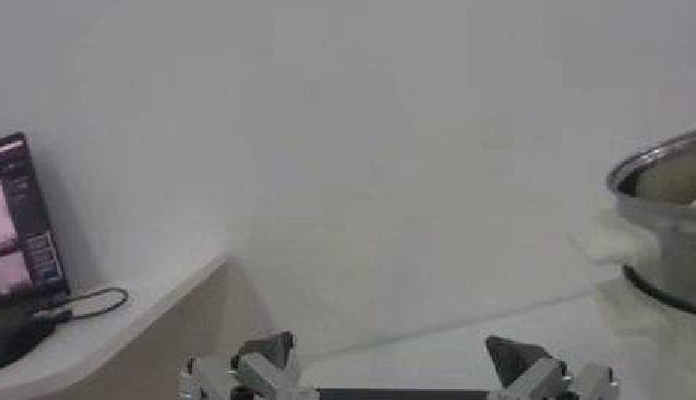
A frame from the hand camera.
<question>Need the farther of the spot at pixel column 684, row 50 and the spot at pixel column 62, row 151 from the camera. Tell me briefly.</question>
<answer>the spot at pixel column 62, row 151</answer>
<question>For this image, determine the depth of the spot at pixel column 466, row 103. (Unit: millimetres) Tell me briefly.</question>
<answer>The camera is 667 mm from the spot at pixel column 466, row 103.</answer>
<question>Taking 2000 mm as the threshold, is the spot at pixel column 199, row 56 beyond it from the camera? Return a boolean.</question>
<answer>False</answer>
<question>I'm wondering how far the spot at pixel column 71, row 212 is from the spot at pixel column 275, row 148. (Unit: millimetres) Tell me briefly.</question>
<answer>356 mm</answer>
<question>what depth is the spot at pixel column 275, row 148 at
(Unit: millimetres) Tell me briefly.</question>
<answer>Approximately 726 mm.</answer>
<question>Say the depth of the spot at pixel column 71, row 212. (Unit: millimetres) Tell me briefly.</question>
<answer>Somewhere near 801 mm.</answer>
<question>Depth estimate for the spot at pixel column 14, row 253, please. (Unit: millimetres) Tell me briefly.</question>
<answer>Close to 766 mm.</answer>
